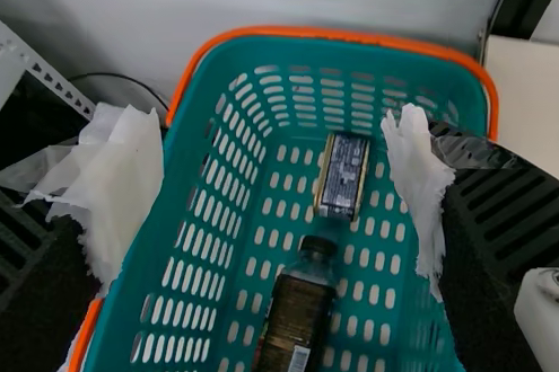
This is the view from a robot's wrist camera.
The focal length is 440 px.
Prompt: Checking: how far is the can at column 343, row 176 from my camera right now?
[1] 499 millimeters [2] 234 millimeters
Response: 1

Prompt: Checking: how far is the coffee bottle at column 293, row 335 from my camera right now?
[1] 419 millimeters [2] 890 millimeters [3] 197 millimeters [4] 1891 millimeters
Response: 1

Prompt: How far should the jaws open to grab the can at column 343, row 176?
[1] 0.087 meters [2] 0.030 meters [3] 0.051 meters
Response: 3

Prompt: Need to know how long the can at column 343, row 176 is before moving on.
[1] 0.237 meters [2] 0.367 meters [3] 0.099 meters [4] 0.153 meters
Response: 3

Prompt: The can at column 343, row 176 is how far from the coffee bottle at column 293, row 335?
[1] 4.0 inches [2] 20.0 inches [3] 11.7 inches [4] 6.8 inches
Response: 4

